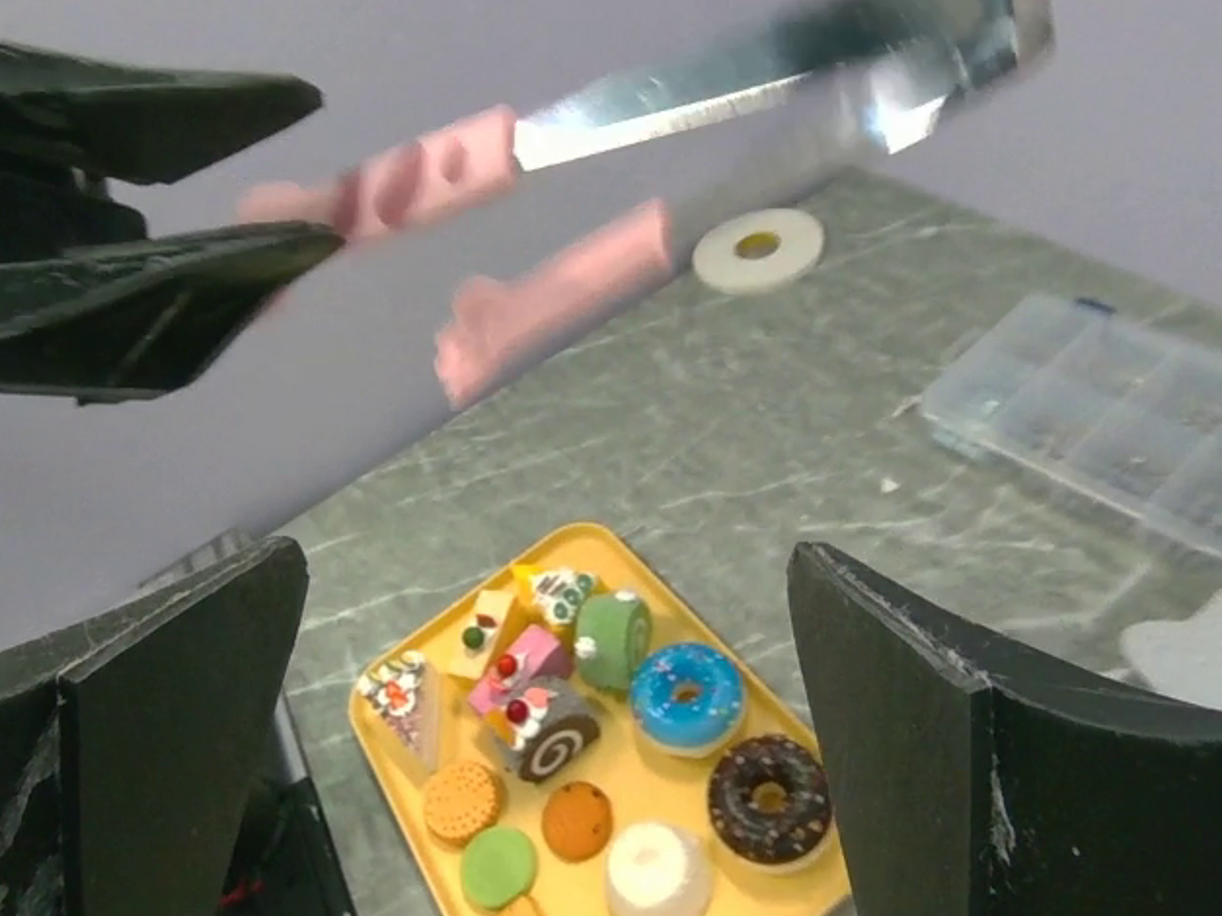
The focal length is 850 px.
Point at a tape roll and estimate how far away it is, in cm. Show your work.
Position in the image: (761, 248)
Edges: (696, 273), (824, 230)
Size in the image = sqrt((824 - 696)^2 + (273 - 230)^2) = 135 px
Physical size ≈ 12.4 cm
Distance = focal length * physical size / size in the image = 850 * 12.4 / 135 = 78.1 cm
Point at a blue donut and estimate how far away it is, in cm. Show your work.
Position in the image: (687, 696)
Edges: (630, 699), (743, 699)
Size in the image = 743 - 630 = 113 px
Physical size ≈ 6.5 cm
Distance = focal length * physical size / size in the image = 850 * 6.5 / 113 = 48.9 cm
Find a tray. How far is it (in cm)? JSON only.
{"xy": [651, 784], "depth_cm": 48.9}
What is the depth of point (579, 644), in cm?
51.3
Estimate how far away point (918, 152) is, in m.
0.784
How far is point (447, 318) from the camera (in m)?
0.751
